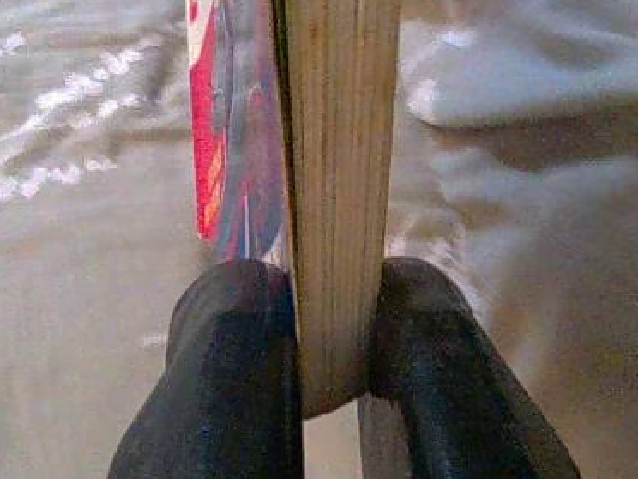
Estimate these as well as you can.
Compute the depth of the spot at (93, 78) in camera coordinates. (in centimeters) 31.3 cm.
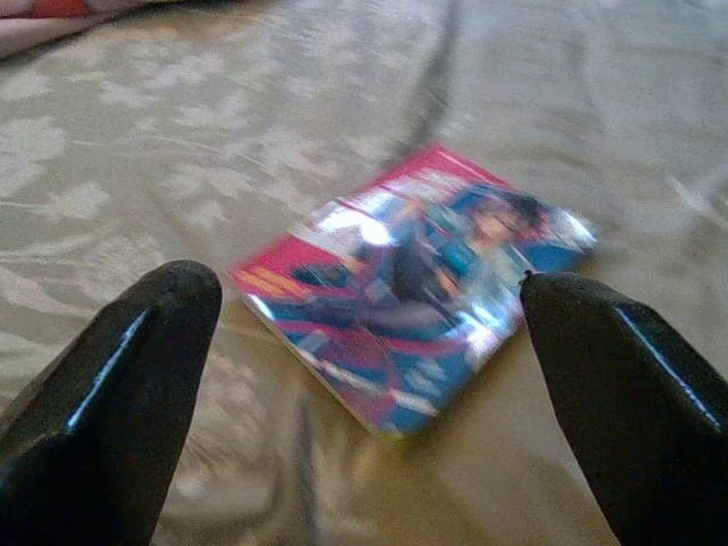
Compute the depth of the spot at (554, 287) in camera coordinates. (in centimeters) 8.9 cm.
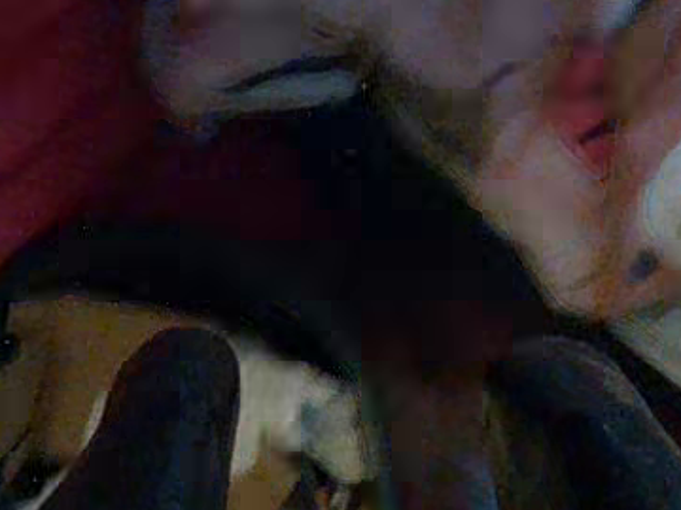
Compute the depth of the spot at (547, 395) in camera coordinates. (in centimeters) 8.4 cm.
